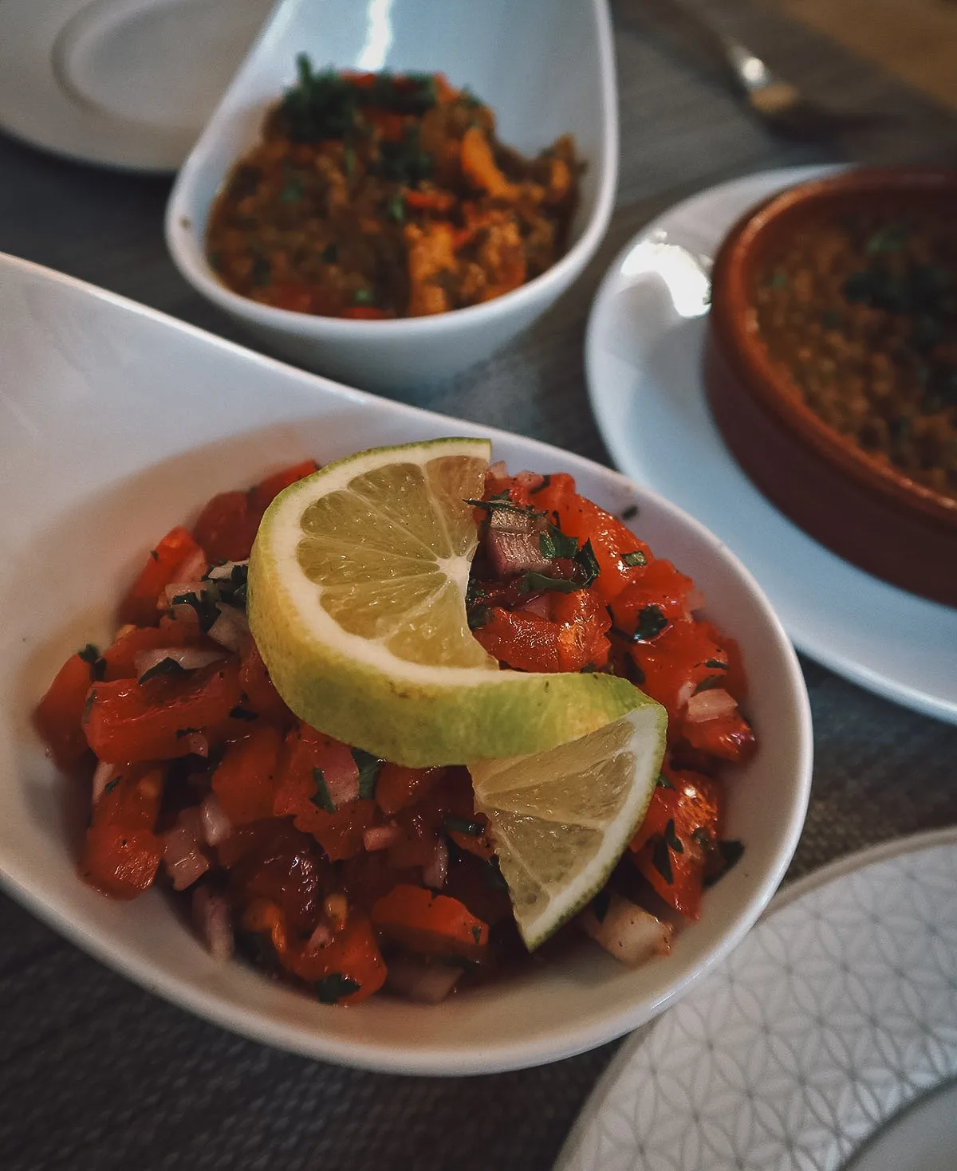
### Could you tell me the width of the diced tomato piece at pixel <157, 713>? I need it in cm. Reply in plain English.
Measured across, the diced tomato piece at pixel <157, 713> comes to 1.3cm.

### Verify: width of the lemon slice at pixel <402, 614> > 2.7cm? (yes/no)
Yes

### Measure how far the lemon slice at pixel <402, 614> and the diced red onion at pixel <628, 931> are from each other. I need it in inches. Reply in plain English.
A straight line from the lemon slice at pixel <402, 614> to the diced red onion at pixel <628, 931> would be 2.4in long.

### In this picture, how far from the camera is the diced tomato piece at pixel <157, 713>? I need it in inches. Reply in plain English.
In camera coordinates, the diced tomato piece at pixel <157, 713> has a depth of 7.1in.

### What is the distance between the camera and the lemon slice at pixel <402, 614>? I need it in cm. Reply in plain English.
The lemon slice at pixel <402, 614> sits 17.1cm from the camera.

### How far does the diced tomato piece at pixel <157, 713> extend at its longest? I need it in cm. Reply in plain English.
In real life, the diced tomato piece at pixel <157, 713> is about 2.6cm long.

